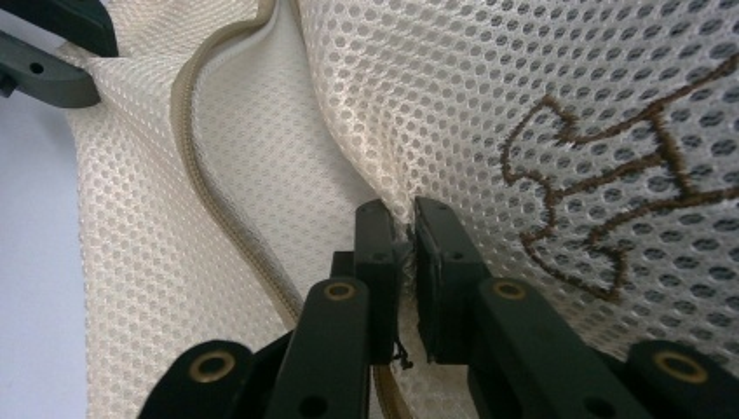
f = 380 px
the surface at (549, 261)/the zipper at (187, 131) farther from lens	the zipper at (187, 131)
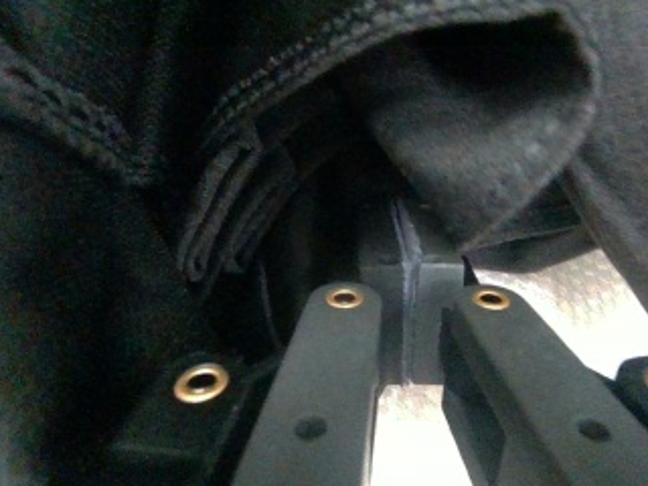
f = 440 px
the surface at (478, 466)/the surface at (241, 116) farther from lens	the surface at (241, 116)
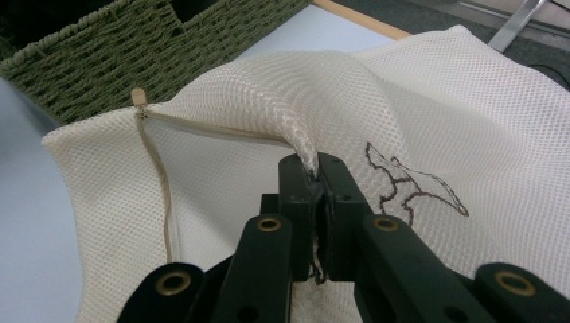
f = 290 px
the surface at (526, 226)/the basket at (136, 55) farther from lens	the basket at (136, 55)
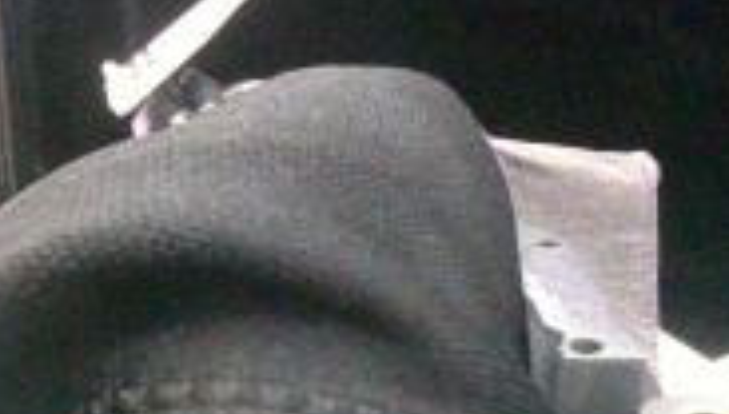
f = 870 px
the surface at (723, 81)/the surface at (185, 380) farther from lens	the surface at (723, 81)
